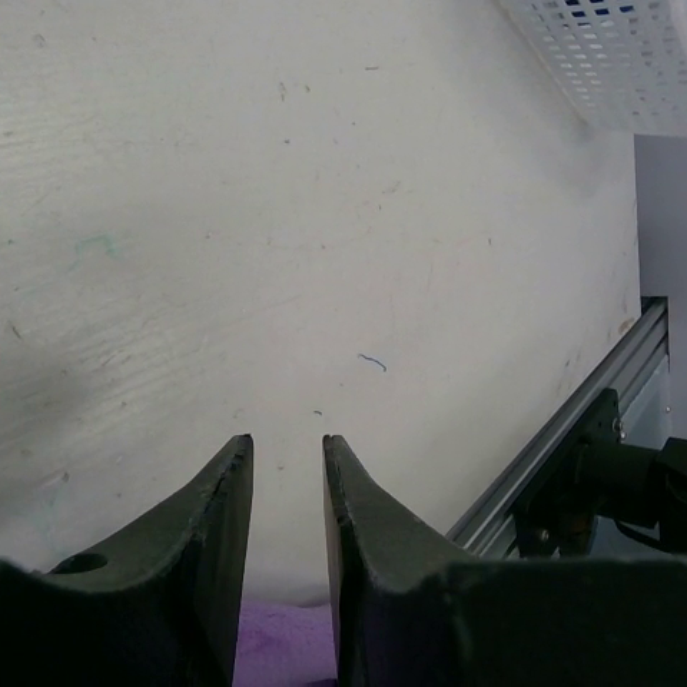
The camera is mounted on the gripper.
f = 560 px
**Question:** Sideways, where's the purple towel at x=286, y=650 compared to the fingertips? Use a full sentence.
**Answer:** Laterally, the purple towel lies away from the gripper tips by 0.007 meters to the left.

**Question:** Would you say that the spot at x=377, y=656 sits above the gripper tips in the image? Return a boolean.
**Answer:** False.

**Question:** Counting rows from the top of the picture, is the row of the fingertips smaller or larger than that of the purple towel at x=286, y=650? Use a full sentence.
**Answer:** The row number is smaller for the fingertips.

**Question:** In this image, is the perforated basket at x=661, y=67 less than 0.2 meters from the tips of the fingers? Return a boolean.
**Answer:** false

